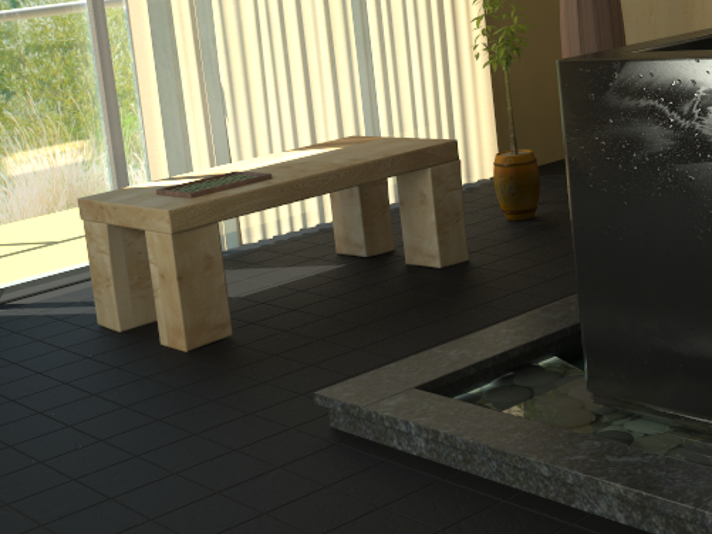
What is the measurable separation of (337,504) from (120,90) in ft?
8.28

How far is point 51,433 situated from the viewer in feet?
9.67

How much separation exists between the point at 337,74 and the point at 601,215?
2.45 m

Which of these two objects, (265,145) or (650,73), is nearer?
(650,73)

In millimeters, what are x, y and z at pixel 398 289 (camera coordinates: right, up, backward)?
(128, -65, -3909)

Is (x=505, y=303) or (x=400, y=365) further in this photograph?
(x=505, y=303)

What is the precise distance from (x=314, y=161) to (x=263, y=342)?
2.40ft

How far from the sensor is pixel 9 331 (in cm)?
390

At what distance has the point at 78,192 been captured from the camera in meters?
4.45

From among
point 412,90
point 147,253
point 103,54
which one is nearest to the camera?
point 147,253

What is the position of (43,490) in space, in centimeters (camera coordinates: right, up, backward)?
(-65, -46, -262)

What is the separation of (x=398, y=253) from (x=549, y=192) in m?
1.02

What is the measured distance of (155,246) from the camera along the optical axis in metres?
3.48

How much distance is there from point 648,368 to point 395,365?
1.94ft

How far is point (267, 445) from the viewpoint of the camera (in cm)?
275

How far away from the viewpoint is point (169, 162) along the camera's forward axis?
445 centimetres

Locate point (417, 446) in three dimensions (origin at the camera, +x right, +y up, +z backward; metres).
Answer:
(0.12, -0.36, -2.61)

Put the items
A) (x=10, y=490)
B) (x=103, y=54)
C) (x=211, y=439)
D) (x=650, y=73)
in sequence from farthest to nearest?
(x=103, y=54) > (x=211, y=439) > (x=10, y=490) > (x=650, y=73)

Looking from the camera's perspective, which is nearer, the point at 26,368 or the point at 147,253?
the point at 26,368

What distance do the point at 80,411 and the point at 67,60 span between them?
170 cm

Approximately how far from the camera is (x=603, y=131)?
253cm

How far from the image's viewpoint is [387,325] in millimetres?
3534

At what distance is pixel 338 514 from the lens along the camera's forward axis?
7.79ft
